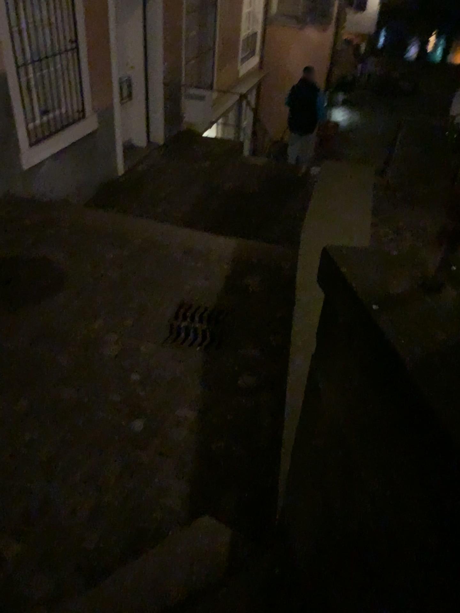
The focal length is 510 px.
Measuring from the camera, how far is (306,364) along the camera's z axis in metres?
2.62

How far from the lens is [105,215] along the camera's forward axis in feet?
14.5

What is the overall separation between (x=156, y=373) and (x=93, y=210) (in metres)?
2.20

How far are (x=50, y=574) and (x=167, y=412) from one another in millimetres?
939

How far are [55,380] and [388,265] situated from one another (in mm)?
2197

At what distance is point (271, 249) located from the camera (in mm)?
4215

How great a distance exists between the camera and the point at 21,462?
2.31 meters

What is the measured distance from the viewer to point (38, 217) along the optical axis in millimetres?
4340

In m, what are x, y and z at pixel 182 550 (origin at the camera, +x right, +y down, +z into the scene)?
(-0.17, 0.91, 1.85)

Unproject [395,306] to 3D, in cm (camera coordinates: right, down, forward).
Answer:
(31, 1, 95)

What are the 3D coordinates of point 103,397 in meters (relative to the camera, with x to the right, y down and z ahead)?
(-0.67, 0.52, 2.70)

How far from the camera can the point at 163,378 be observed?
2863mm

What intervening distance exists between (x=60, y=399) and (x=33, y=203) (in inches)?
98.8

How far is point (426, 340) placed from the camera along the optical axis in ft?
2.83

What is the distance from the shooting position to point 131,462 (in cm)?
235

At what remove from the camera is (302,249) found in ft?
11.5

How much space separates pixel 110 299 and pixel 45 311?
42 centimetres

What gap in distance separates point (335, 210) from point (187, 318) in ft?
5.05
